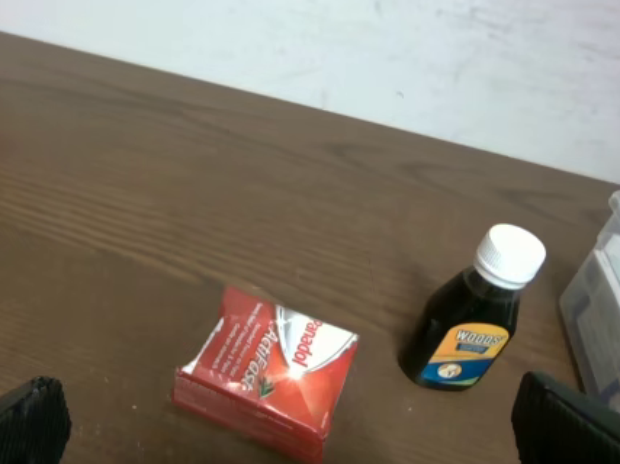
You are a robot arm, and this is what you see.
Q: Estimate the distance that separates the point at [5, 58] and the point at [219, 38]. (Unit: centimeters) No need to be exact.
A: 27 centimeters
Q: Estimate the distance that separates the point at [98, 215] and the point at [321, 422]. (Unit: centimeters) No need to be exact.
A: 25 centimeters
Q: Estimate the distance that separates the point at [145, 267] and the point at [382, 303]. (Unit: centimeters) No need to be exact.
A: 18 centimeters
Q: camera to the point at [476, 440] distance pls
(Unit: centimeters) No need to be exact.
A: 28 centimeters
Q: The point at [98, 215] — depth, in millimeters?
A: 368 millimeters
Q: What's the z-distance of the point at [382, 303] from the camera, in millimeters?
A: 353 millimeters
